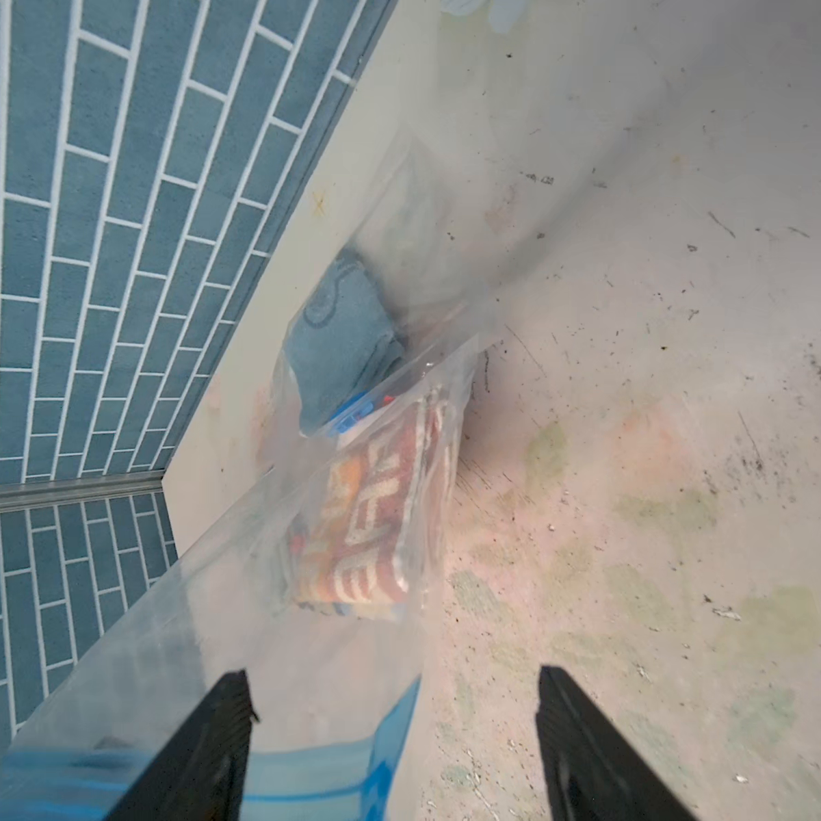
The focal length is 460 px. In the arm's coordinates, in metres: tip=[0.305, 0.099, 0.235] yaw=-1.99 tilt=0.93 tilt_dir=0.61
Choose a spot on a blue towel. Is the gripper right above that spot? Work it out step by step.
Blue towel: pixel (340, 349)
Spot straight below the gripper: (708, 522)
Gap right in the image ~ -0.293 m
Gap up in the image ~ 0.107 m
Image right, in the arm's axes = (cos(yaw), sin(yaw)) = (cos(-1.99), sin(-1.99)) = (-0.407, -0.913)
Image up, in the arm's axes = (-sin(yaw), cos(yaw)) = (0.913, -0.407)
Move = gap right * image right + gap up * image up = -0.293 * (-0.407, -0.913) + 0.107 * (0.913, -0.407) = (0.217, 0.224) m
New position = tip + move = (0.305, 0.099) + (0.217, 0.224) = (0.522, 0.323) m
Length of the move = sqrt(0.217**2 + 0.224**2) = 0.312 m
Lined up (within 0.02 m)? 0.312 >= 0.02, so no
